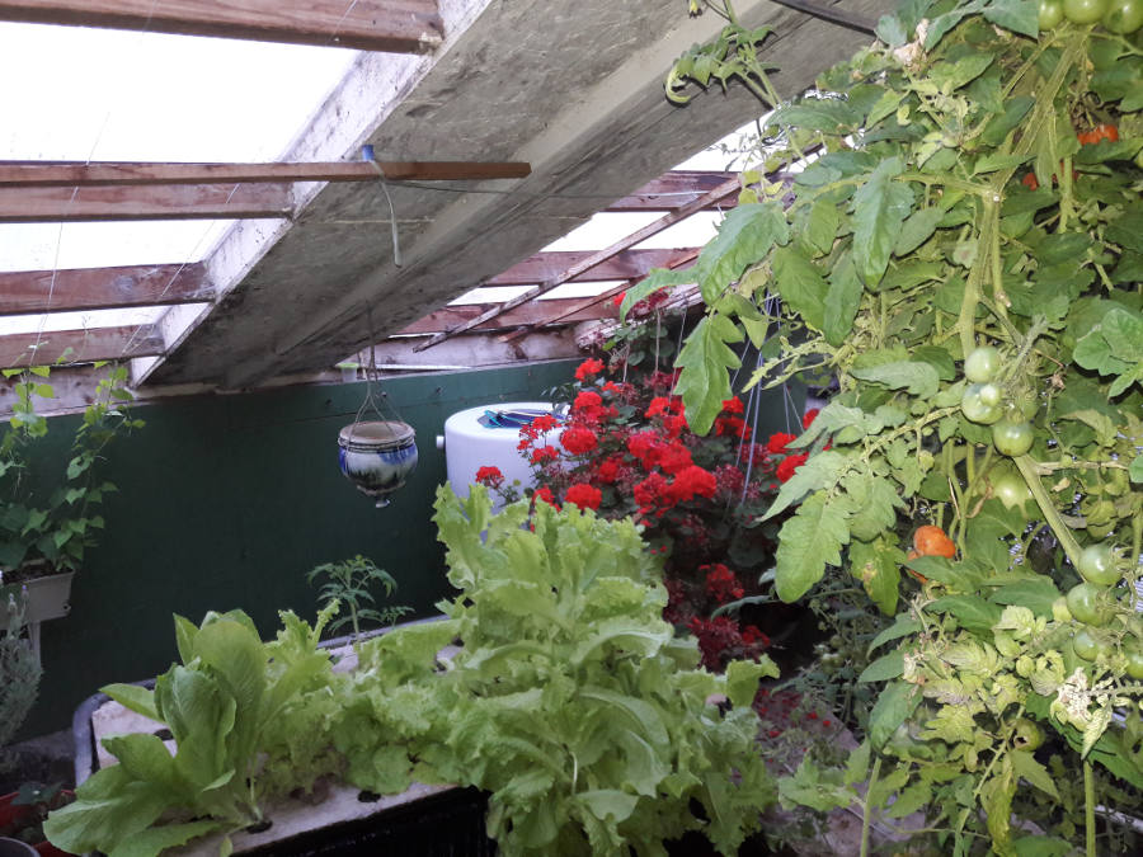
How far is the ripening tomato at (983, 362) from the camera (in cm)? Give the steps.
Edge pixels: (963, 366), (1002, 366)
True size ≈ 4.5 cm
Size in the image = 1002 - 963 = 39 px
Focal length ≈ 920 px
Depth = focal length * true size / size in the image = 920 * 4.5 / 39 = 106.2 cm
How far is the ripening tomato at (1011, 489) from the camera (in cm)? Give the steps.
Edge pixels: (992, 491), (1030, 491)
True size ≈ 4.6 cm
Size in the image = 1030 - 992 = 38 px
Depth = focal length * true size / size in the image = 920 * 4.6 / 38 = 111.4 cm
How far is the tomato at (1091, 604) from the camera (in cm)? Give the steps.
Edge pixels: (1066, 606), (1110, 606)
True size ≈ 5.0 cm
Size in the image = 1110 - 1066 = 44 px
Depth = focal length * true size / size in the image = 920 * 5.0 / 44 = 104.5 cm
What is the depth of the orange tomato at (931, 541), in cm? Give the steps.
Edge pixels: (912, 547), (955, 547)
True size ≈ 5.4 cm
Size in the image = 955 - 912 = 43 px
Depth = focal length * true size / size in the image = 920 * 5.4 / 43 = 115.5 cm
